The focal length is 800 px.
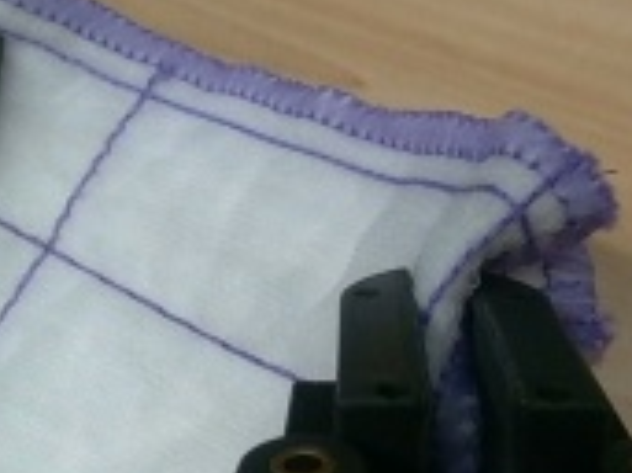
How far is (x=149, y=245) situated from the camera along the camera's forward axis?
125 millimetres

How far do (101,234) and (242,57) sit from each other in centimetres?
9.0

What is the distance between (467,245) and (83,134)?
0.075 m

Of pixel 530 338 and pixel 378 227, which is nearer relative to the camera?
pixel 530 338

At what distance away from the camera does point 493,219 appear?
94 mm

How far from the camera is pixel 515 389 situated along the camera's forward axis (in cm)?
7.4

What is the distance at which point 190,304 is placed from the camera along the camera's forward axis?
0.386 feet

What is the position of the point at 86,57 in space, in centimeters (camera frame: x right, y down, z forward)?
(-3.9, -3.1, 14.3)

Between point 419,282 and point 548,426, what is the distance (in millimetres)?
29

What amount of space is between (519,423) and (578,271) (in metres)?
0.038

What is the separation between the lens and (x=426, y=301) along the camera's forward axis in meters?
0.093

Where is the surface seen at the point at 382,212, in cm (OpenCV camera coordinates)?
(0.9, -0.3, 10.7)

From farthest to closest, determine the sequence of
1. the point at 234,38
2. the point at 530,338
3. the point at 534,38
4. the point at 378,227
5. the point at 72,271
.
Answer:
the point at 234,38 → the point at 534,38 → the point at 72,271 → the point at 378,227 → the point at 530,338

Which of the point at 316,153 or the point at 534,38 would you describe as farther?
the point at 534,38

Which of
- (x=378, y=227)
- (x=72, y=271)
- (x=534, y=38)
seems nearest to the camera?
(x=378, y=227)

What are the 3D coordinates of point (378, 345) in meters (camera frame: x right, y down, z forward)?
(0.007, 0.011, 0.082)

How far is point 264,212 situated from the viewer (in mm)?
118

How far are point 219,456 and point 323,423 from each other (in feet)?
0.103

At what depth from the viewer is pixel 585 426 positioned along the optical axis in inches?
2.78

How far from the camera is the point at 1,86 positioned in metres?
0.145

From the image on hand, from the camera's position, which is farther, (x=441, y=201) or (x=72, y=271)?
(x=72, y=271)

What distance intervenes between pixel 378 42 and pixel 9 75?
0.293ft

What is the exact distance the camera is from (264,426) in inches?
4.17
